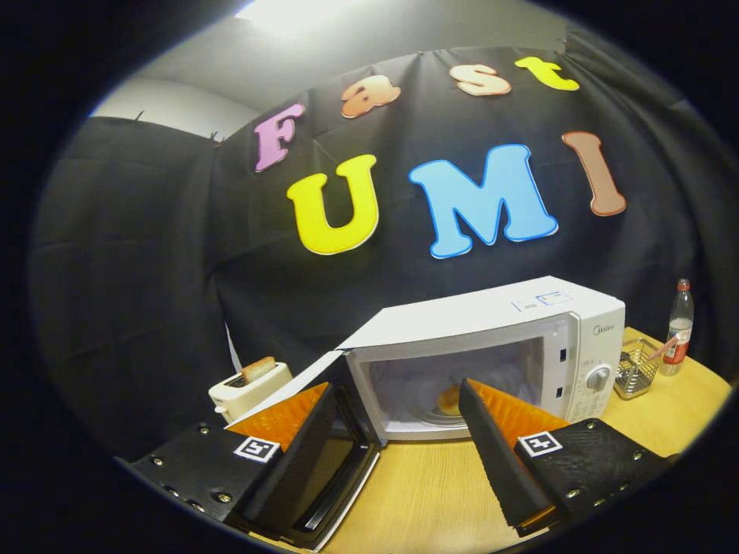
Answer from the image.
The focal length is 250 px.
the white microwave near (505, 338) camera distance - 25.4 centimetres
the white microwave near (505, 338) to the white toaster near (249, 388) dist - 48.0 centimetres
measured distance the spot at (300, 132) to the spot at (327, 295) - 69.9 centimetres
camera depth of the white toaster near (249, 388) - 43.0 centimetres
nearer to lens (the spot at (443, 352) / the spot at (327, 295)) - The spot at (443, 352)
